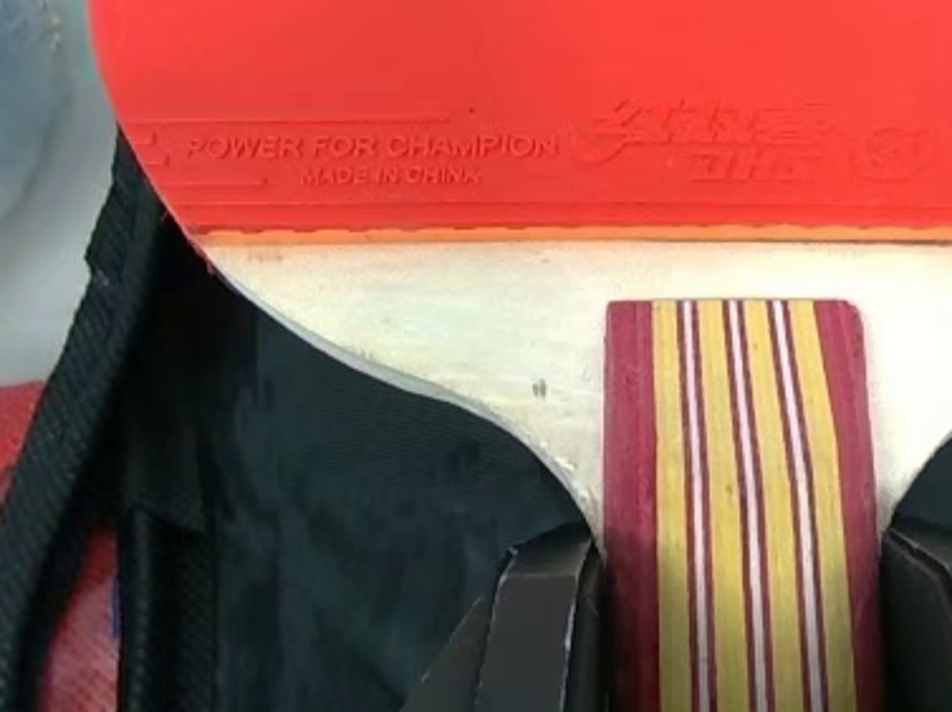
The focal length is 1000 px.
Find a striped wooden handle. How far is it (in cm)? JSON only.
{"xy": [746, 468], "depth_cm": 9.1}
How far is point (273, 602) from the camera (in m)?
0.129
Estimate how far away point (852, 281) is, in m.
0.103
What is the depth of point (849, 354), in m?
0.099
